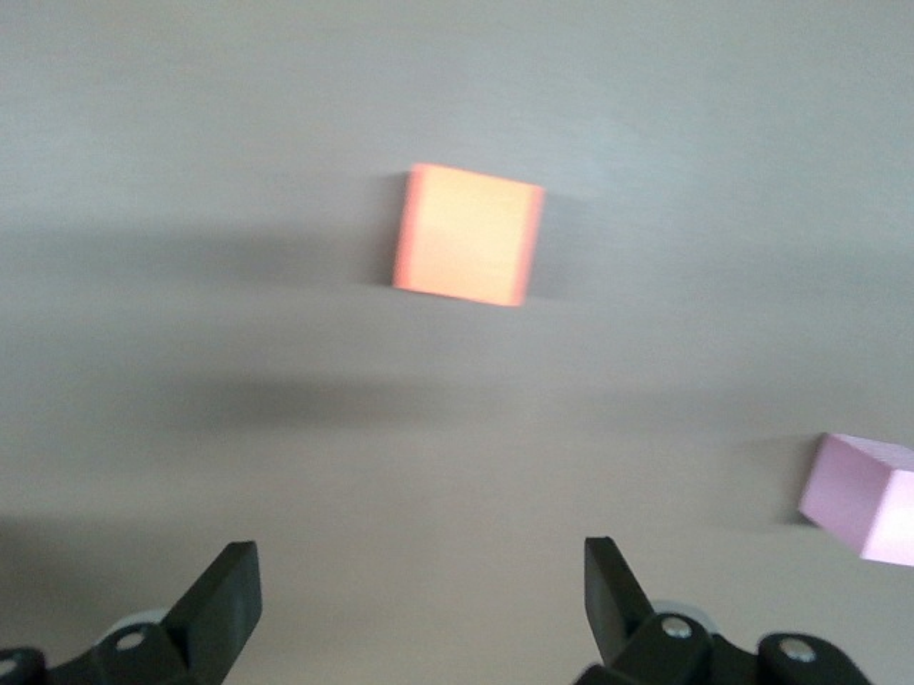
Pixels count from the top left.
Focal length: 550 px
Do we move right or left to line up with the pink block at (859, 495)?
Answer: Right
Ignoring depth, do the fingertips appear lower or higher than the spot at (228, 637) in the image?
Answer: Higher
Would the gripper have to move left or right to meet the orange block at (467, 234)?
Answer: Right
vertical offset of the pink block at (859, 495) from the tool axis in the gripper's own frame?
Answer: Down 5.7 cm
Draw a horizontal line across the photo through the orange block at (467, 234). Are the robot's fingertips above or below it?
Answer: Below
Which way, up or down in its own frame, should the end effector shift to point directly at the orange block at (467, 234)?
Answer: Up
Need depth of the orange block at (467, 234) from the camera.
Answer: 27.6 cm
